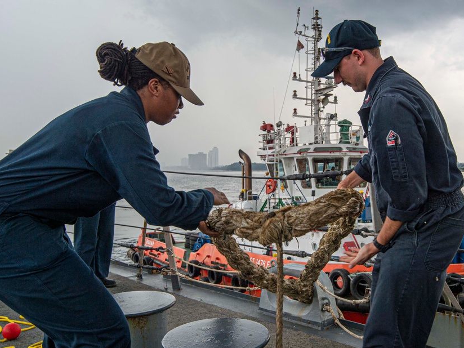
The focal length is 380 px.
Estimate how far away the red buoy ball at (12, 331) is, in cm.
327.5
